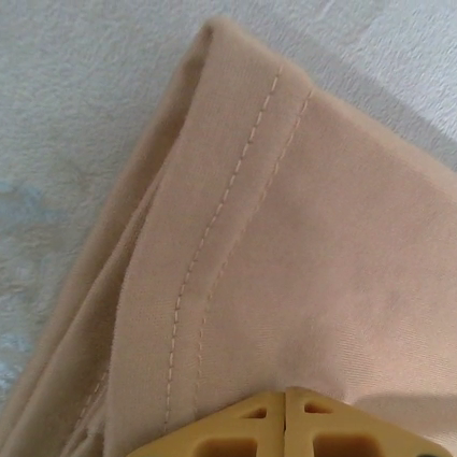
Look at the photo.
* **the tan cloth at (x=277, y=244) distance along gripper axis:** 13 millimeters
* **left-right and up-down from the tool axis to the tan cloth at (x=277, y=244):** left by 1 millimeter, up by 34 millimeters
